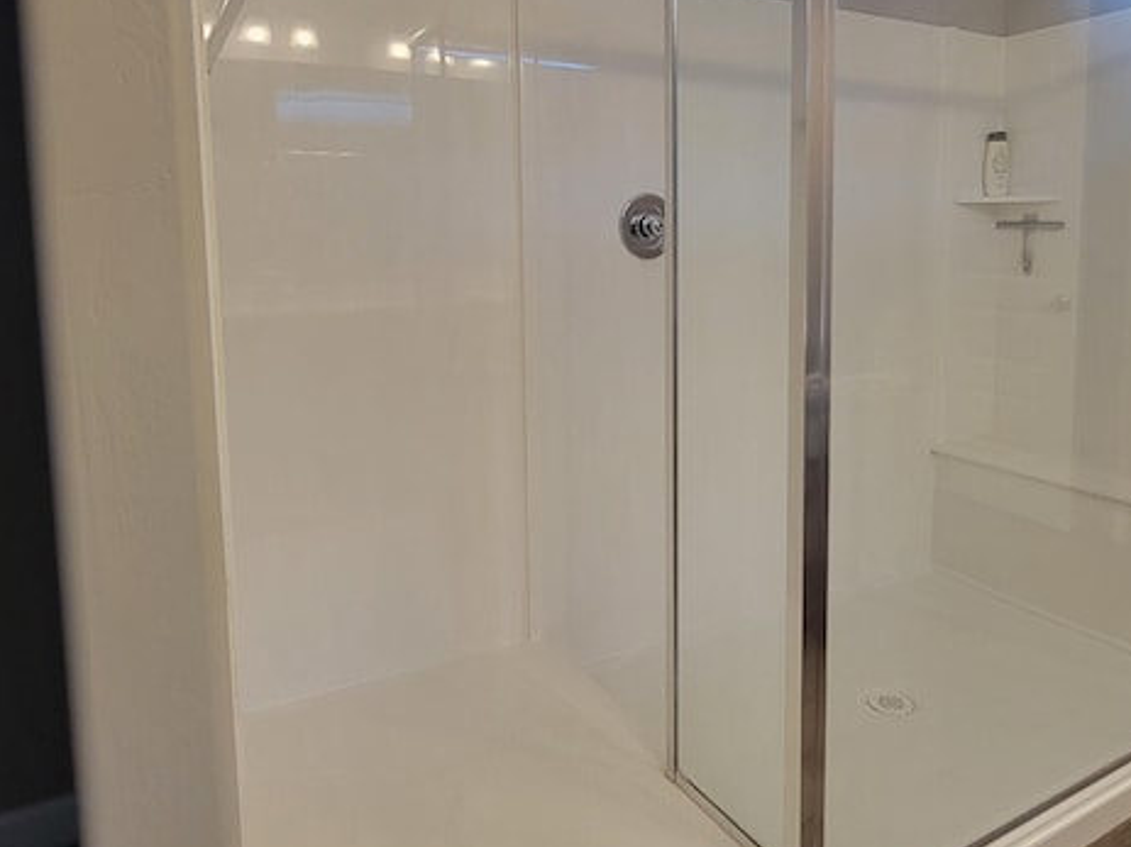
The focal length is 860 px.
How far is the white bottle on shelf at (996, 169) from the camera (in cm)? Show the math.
Endpoints: (996, 129), (995, 200)
True size ≈ 22.6 cm
Size in pixels = sqrt((996 - 995)^2 + (200 - 129)^2) = 71 px
Distance = focal length * true size / size in pixels = 860 * 22.6 / 71 = 273.7 cm
